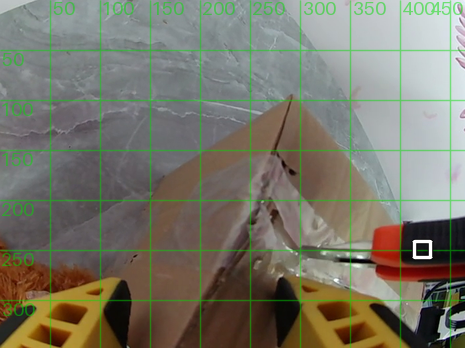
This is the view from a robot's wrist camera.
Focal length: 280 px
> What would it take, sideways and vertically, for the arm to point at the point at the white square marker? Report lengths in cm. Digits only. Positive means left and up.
[-7.1, 2.5]
